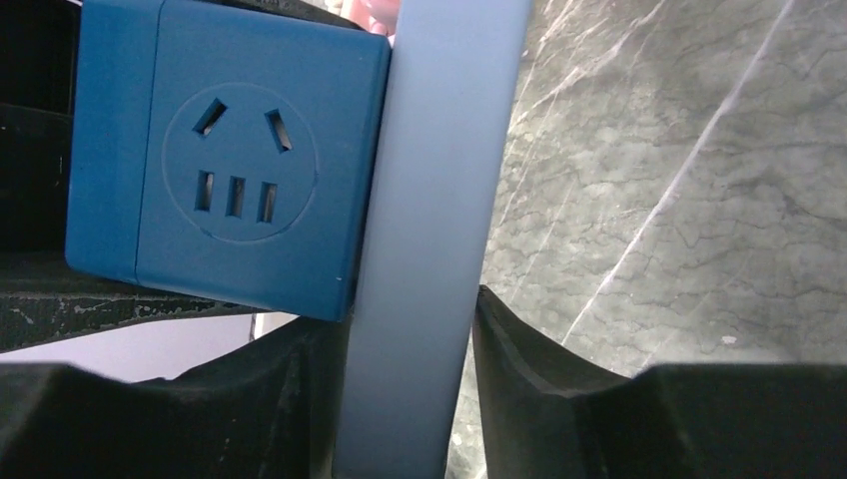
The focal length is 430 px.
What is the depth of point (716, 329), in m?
0.148
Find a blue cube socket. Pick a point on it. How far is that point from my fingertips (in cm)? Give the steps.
Where the fingertips would meet: pixel (414, 292), depth ≈ 14.9 cm
Blue cube socket: pixel (231, 94), depth ≈ 8.2 cm
Ahead = object depth − fingertip depth = 8.2 − 14.9 = -6.7 cm
Right of the fingertips ≈ -3.2 cm
Down from the fingertips ≈ -4.6 cm
Total distance = √(ahead² + right² + down²) = √((-6.7)² + (-3.2)² + (-4.6)²) = 8.7 cm
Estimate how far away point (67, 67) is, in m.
0.131
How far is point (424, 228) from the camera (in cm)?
9.0
